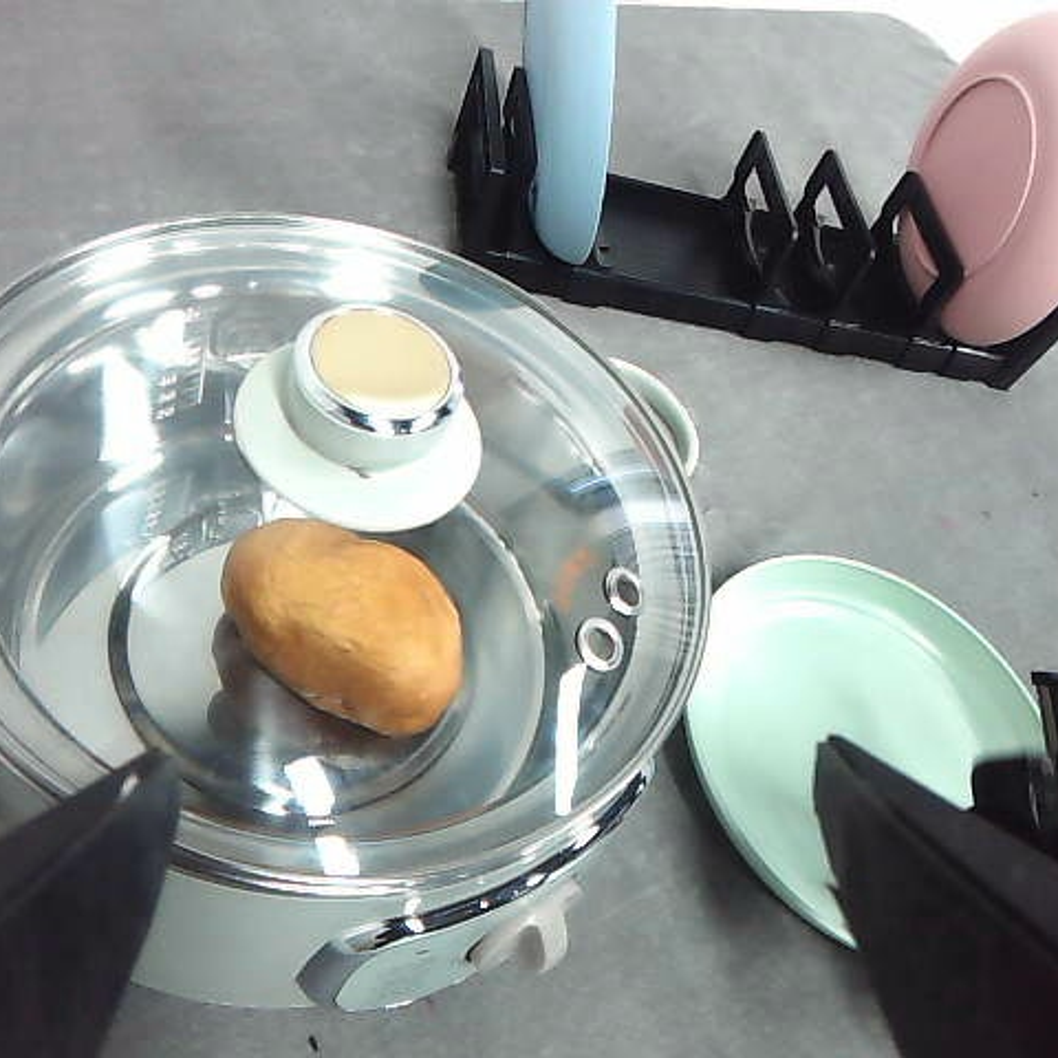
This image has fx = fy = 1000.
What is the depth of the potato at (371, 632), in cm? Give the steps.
True span ≈ 8.9 cm
Edge pixels: (223, 573), (462, 669)
Apparent span = √((462 - 223)² + (669 - 573)²) = 258 px
Depth = focal length × true span / apparent span = 1000 × 8.9 / 258 = 34.5 cm
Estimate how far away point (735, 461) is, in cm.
58.8
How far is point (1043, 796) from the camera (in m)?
0.341
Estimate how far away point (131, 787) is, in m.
0.112
